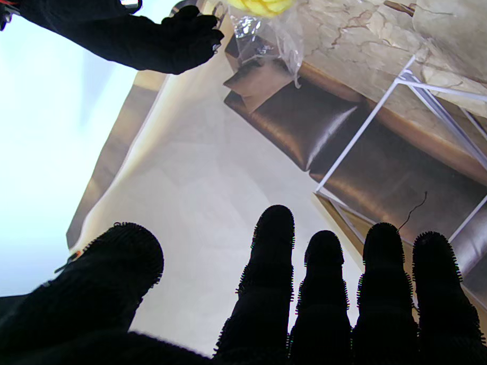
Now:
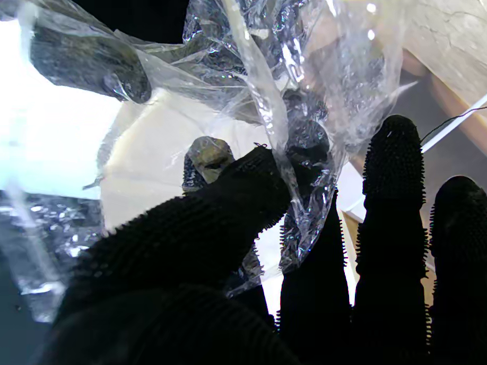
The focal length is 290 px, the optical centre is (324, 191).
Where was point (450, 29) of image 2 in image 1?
[364, 56]
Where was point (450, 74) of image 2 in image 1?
[378, 93]
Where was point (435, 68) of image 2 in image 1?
[367, 92]
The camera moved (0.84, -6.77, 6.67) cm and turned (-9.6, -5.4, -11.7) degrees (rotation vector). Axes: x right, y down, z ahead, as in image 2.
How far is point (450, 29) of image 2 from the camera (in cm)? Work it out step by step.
Same point in image 1: (364, 56)
Lens distortion: small
Without the rotation = (364, 56) rotated by (9.6, 5.4, 11.7) degrees = (433, 3)
Shift in y = 3 - 29 = -26 px
Pixels from centre = 3 - 191 = -188 px
Depth = (focal length * move down - pixels from centre * move ahead) / shift = (290 * (-6.77) - (-188) * 6.67) / (-26) = (-1963.3 - (-1253.96)) / (-26) = -709.34 / (-26) = 27.3 cm
